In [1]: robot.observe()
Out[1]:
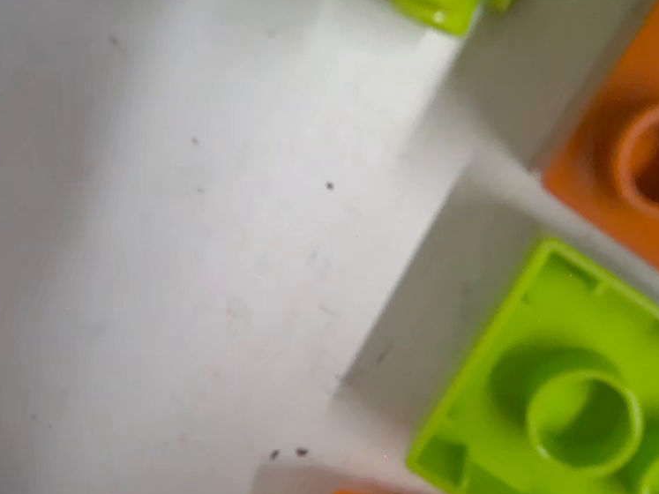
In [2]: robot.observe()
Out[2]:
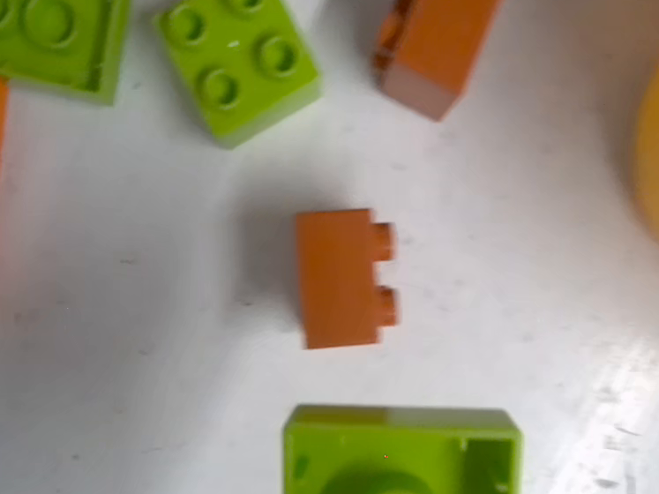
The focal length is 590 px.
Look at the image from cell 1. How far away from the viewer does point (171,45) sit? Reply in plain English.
Maybe 8.4 centimetres.
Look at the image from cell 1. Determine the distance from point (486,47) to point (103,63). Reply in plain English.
That's roughly 5.1 centimetres.
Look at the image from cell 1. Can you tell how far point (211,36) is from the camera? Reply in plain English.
8.2 centimetres, roughly.
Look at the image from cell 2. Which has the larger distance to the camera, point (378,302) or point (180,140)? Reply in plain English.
Point (180,140).
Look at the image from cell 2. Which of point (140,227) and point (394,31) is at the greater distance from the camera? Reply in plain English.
Point (140,227).
